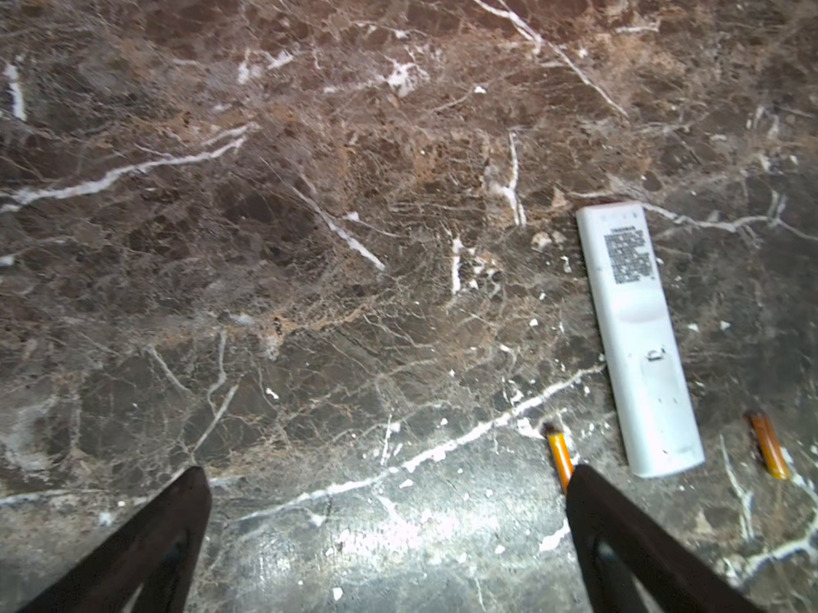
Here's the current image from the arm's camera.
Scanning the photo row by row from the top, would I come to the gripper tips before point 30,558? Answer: Yes
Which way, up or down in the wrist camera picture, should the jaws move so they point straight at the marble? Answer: Up
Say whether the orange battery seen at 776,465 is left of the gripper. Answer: No
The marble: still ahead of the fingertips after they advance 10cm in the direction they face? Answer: Yes
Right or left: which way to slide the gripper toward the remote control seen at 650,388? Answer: Right
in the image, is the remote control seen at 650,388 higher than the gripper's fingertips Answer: Yes
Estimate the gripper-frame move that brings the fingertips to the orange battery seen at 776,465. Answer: 29.4cm to the right / 15.1cm down / 11.9cm forward
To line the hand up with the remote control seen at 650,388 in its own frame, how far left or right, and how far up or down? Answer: 18.6cm to the right / 8.9cm down
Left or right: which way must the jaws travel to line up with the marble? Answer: Left
